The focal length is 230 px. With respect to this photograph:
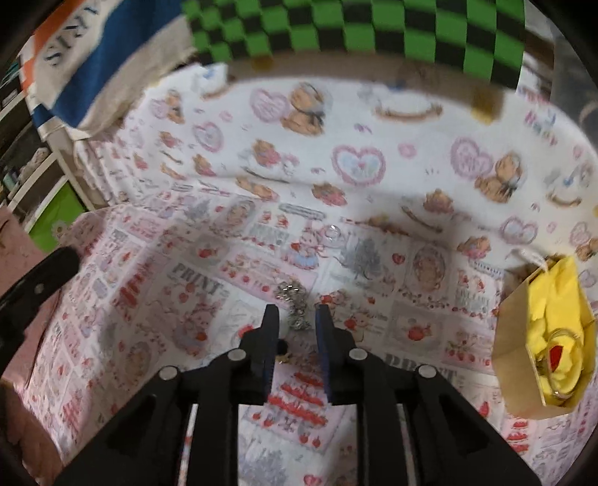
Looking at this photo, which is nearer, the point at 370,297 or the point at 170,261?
the point at 370,297

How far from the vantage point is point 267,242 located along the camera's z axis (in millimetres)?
185

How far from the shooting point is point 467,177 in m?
0.106

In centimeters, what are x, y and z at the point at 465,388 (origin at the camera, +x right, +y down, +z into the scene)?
(11.0, 8.9, 9.9)

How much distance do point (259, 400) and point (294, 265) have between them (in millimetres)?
114

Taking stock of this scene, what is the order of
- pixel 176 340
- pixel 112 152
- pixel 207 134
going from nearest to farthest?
pixel 176 340
pixel 207 134
pixel 112 152

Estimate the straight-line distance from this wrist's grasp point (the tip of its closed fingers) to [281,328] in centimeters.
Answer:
2.3

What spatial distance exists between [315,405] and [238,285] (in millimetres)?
99

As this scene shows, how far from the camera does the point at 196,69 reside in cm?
12.6

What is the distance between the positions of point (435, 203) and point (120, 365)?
0.271m

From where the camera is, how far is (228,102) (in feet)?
0.454

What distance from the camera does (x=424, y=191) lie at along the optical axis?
0.131 metres

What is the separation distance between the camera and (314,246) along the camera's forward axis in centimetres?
18.0

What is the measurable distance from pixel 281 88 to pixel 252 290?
0.139 m

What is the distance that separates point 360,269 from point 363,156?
80 millimetres

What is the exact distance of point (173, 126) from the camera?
17.9 cm

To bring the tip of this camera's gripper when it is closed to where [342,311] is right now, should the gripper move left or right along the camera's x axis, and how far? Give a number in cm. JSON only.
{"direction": "right", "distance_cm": 2.9}

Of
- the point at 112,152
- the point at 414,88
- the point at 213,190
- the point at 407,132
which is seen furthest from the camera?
the point at 112,152

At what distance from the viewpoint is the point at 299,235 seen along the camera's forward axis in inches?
7.37

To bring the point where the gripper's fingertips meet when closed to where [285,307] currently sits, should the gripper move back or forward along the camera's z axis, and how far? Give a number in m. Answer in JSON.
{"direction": "forward", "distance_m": 0.023}

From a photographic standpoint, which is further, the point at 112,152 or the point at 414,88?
the point at 112,152

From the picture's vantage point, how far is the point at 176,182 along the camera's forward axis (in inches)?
10.40

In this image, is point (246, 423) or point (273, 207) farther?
point (273, 207)

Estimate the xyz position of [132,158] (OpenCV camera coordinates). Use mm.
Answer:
(-237, -135, 246)

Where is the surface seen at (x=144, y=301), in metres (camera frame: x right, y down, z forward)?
(-0.132, 0.042, 0.162)

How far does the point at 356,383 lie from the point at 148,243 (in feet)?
0.767

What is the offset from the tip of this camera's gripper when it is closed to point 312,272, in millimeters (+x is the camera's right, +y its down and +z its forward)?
(10, -22, 38)
